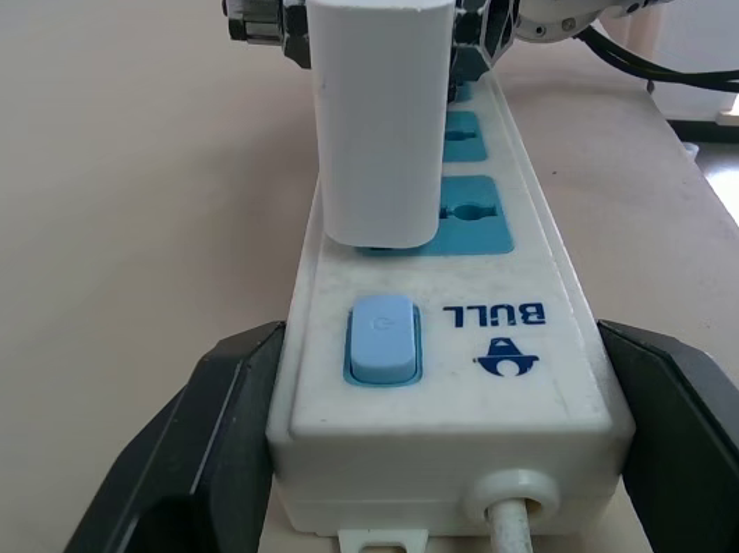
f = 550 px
<question>From this vantage point, how far off is the spot at pixel (562, 276)? In inches, please.</question>
<answer>4.3 inches.</answer>
<question>Could you estimate how far the spot at pixel (642, 224) is from the camera? In inches, please.</question>
<answer>7.3 inches.</answer>
<question>Taking the spot at pixel (566, 479) as the reference, how far behind it is the spot at pixel (467, 151) in depth? In inches, please.</question>
<answer>2.6 inches.</answer>
<question>Of the two, the spot at pixel (488, 162) and the spot at pixel (658, 369), which is closest to the camera?</question>
<answer>The spot at pixel (658, 369).</answer>
<question>Please report the distance between the lens and the spot at pixel (400, 135). In inches, please.</question>
<answer>3.7 inches.</answer>
<question>How much distance lies between the spot at pixel (400, 135) and the spot at pixel (562, 276), point to point? In inches, please.</question>
<answer>1.7 inches.</answer>
